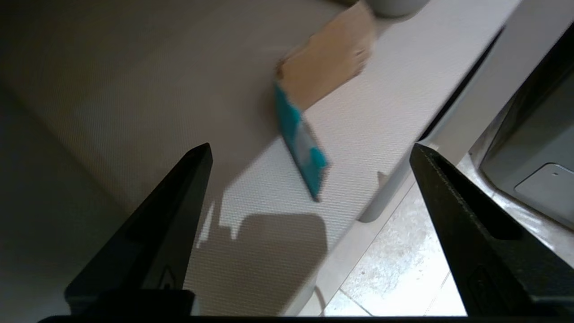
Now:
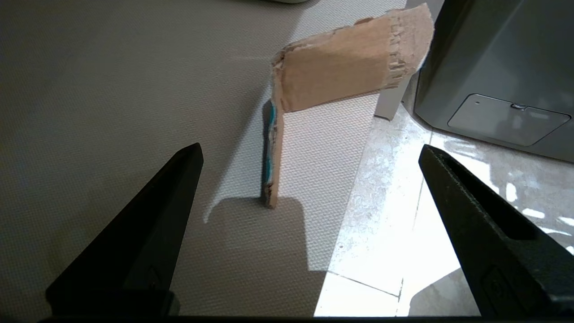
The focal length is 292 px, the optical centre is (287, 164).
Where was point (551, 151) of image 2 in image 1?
out of view
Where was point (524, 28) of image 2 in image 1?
out of view
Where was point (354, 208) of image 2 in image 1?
[388, 241]
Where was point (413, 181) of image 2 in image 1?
hidden
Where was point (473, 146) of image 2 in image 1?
[539, 221]
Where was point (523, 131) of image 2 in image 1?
out of view
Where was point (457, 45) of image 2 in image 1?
[545, 108]
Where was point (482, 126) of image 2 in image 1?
[554, 202]
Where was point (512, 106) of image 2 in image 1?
out of view
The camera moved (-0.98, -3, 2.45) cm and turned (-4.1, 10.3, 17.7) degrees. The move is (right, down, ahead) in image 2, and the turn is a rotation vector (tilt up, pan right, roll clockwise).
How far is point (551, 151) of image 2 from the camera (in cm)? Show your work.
Match in image 1: out of view, so can't triangulate
Depth ~ 56.0 cm
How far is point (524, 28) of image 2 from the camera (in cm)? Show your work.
Match in image 1: out of view, so can't triangulate
Depth ~ 37.3 cm
